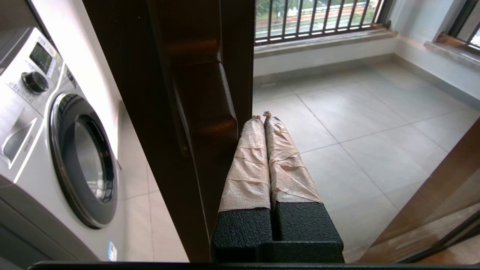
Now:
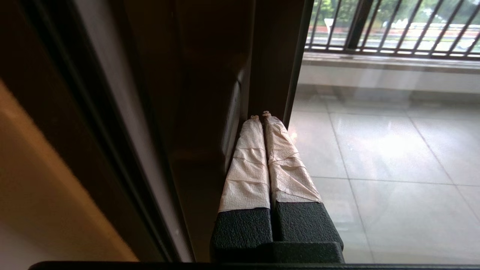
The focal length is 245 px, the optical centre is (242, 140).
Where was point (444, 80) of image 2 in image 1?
[313, 55]
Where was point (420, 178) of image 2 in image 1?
[312, 146]
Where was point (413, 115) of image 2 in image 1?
[299, 91]
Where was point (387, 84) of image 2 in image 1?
[269, 69]
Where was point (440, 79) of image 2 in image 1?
[310, 56]
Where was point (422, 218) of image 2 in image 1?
[319, 181]
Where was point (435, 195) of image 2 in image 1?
[326, 157]
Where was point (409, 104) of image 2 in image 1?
[294, 83]
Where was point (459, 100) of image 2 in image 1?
[330, 70]
